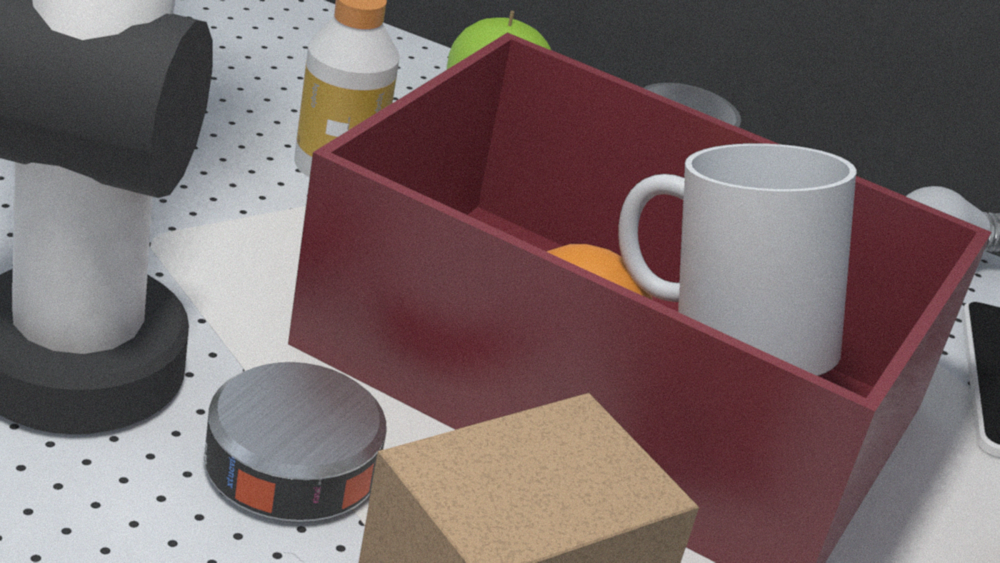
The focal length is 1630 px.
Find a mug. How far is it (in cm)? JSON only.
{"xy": [758, 246], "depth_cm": 76.7}
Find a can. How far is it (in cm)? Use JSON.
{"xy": [293, 441], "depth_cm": 75.9}
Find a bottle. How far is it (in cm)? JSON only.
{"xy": [345, 76], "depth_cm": 97.6}
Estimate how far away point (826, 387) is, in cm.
72.2
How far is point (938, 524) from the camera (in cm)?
84.9
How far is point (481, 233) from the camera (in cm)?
77.9
